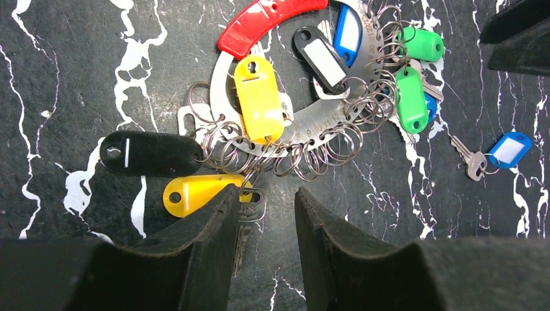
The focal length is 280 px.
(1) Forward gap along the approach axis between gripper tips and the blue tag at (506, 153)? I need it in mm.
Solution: roughly 82 millimetres
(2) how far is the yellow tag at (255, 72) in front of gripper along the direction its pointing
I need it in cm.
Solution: roughly 5.1 centimetres
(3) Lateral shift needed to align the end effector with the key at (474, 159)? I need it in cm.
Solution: right by 18.3 centimetres
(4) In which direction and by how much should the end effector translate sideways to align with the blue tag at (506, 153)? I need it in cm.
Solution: right by 21.7 centimetres
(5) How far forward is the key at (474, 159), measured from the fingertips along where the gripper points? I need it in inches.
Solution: roughly 2.9 inches
